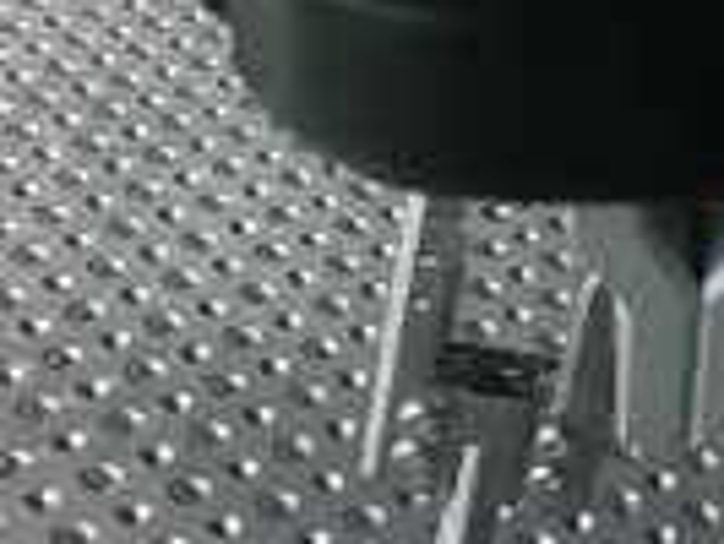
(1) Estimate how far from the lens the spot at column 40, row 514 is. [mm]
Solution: The spot at column 40, row 514 sits 372 mm from the camera.
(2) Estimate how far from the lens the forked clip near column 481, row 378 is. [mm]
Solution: The forked clip near column 481, row 378 sits 224 mm from the camera.
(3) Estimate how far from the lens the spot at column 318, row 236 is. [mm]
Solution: The spot at column 318, row 236 sits 476 mm from the camera.
